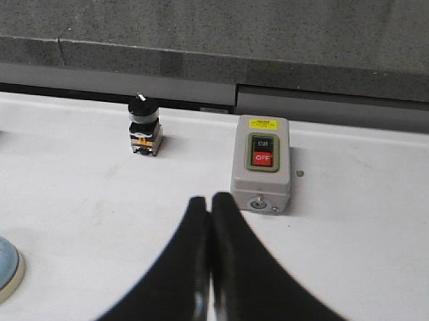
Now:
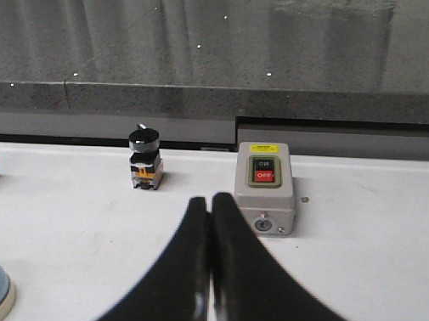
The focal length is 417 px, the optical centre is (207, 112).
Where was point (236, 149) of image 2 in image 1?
[235, 114]
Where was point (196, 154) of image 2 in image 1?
[195, 116]
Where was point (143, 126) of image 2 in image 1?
[142, 98]
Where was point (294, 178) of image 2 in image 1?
[291, 150]
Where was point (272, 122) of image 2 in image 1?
[273, 88]
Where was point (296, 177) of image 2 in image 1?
[293, 147]
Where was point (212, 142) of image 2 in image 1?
[211, 103]
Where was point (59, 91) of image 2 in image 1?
[54, 48]
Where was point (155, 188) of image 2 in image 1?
[155, 153]
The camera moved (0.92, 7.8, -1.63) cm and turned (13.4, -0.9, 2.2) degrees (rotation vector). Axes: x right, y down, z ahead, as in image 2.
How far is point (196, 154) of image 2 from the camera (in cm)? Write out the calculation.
Same point in image 1: (195, 116)
Lens distortion: small
Corrected for the turn = (195, 116) rotated by (-13.4, 0.9, -2.2) degrees = (203, 216)
Shift in y = 216 − 154 = 62 px
Pixels from centre = 216 − 112 = 104 px
Depth = (focal length × move down − pixels from centre × move ahead) / shift = (417 × 7.8 − 104 × (-1.63)) / 62 = (3252.6 − (-169.52)) / 62 = 3422.12 / 62 = 55.2 cm
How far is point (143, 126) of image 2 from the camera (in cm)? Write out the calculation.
Same point in image 1: (142, 98)
Lens distortion: small
Corrected for the turn = (142, 98) rotated by (-13.4, 0.9, -2.2) degrees = (149, 199)
Shift in y = 199 − 126 = 73 px
Pixels from centre = 199 − 112 = 87 px
Depth = (focal length × move down − pixels from centre × move ahead) / shift = (417 × 7.8 − 87 × (-1.63)) / 73 = (3252.6 − (-141.81)) / 73 = 3394.41 / 73 = 46.5 cm
